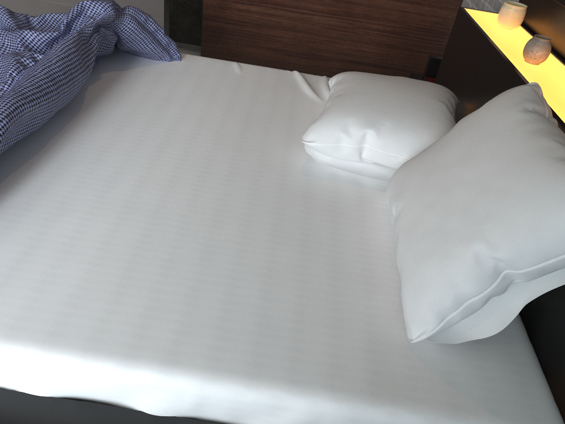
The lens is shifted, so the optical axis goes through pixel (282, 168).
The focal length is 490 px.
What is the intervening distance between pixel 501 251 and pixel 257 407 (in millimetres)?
497

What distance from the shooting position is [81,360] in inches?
32.4

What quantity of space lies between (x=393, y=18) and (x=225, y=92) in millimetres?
1570

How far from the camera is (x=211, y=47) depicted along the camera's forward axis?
3104mm

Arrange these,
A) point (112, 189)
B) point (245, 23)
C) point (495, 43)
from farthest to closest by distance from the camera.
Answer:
point (245, 23), point (495, 43), point (112, 189)

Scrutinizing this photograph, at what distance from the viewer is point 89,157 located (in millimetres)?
1310

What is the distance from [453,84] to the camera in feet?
6.09

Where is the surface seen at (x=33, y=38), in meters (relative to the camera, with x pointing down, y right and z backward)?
(-0.40, -0.78, -1.52)

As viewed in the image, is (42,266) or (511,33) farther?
(511,33)

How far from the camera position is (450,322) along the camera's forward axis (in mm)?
906

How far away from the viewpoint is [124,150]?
1.36 m

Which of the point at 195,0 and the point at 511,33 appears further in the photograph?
the point at 195,0

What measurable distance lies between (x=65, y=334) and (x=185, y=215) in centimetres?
39

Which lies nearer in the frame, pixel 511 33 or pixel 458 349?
pixel 458 349

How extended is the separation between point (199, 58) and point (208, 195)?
0.92 meters

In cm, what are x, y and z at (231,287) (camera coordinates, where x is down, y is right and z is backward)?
(24, -10, -100)

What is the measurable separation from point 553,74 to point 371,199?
635 mm

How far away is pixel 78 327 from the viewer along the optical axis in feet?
2.86

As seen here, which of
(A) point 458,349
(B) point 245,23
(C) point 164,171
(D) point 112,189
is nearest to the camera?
(A) point 458,349

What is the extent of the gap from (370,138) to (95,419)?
925 millimetres

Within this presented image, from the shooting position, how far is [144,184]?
124 cm

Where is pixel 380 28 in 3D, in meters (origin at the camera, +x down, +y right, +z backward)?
(-0.84, 0.59, -2.95)

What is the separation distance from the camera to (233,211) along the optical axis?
120 cm
